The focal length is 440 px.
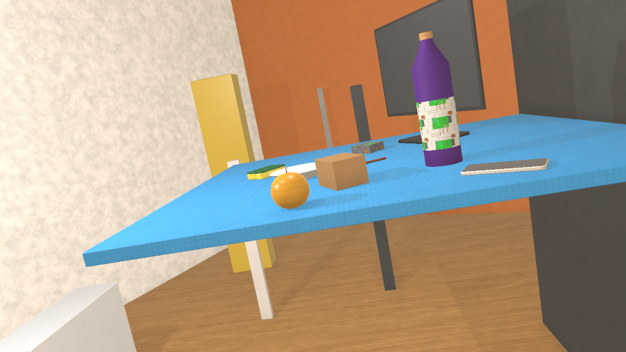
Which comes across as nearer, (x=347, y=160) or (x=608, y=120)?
(x=347, y=160)

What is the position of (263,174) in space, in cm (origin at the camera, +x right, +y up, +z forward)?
(-15.3, 0.5, 138.3)

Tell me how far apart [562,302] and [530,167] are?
1179 mm

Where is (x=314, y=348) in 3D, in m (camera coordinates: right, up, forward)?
(0.005, -0.834, 2.143)

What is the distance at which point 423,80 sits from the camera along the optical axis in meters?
1.021

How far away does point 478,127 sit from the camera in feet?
5.406

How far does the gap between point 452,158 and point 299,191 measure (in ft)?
1.307

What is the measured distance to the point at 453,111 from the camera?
103.4cm

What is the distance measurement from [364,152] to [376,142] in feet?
0.183

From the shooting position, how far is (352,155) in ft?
3.367

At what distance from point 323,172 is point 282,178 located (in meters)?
0.189

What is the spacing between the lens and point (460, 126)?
5.833ft

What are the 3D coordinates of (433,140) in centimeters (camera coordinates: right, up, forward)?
(28.2, 8.3, 104.1)

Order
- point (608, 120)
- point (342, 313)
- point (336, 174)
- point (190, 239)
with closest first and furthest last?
point (190, 239) → point (336, 174) → point (608, 120) → point (342, 313)

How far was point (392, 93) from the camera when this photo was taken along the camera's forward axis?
1742 mm

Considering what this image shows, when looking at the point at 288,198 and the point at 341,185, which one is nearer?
the point at 288,198

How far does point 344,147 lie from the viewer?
1.849 metres

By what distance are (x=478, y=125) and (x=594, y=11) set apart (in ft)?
1.938

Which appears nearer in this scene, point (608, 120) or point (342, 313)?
point (608, 120)

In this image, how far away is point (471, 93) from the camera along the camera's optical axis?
132.8cm

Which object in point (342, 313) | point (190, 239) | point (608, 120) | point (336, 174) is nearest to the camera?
point (190, 239)

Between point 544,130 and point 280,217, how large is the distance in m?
0.880

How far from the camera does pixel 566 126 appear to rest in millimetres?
1287
